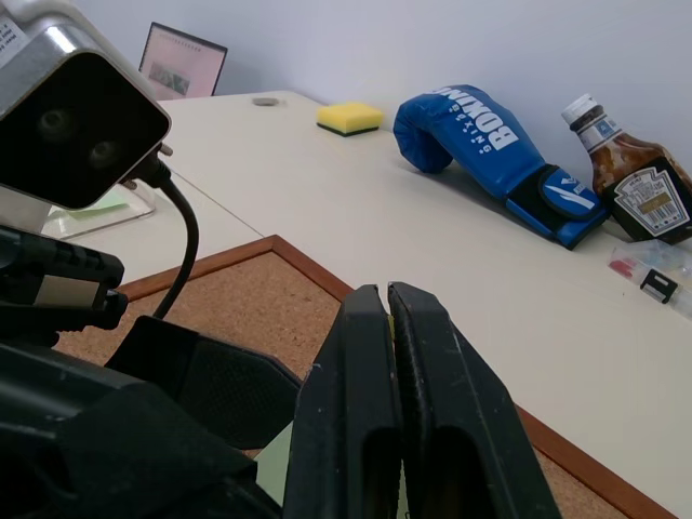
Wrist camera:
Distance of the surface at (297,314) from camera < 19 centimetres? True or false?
False
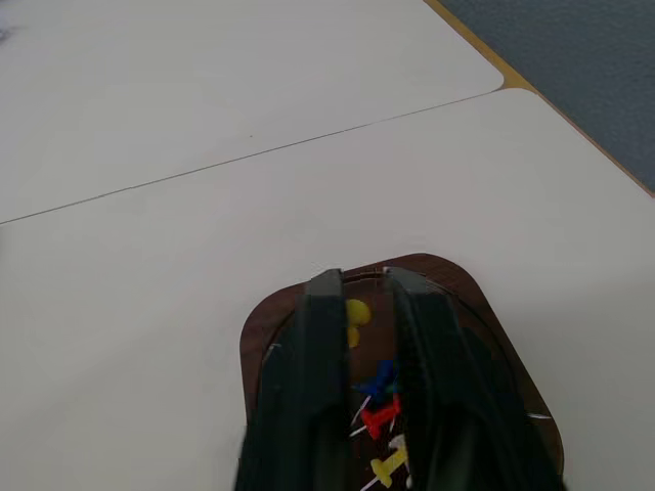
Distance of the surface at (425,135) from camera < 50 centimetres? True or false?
True
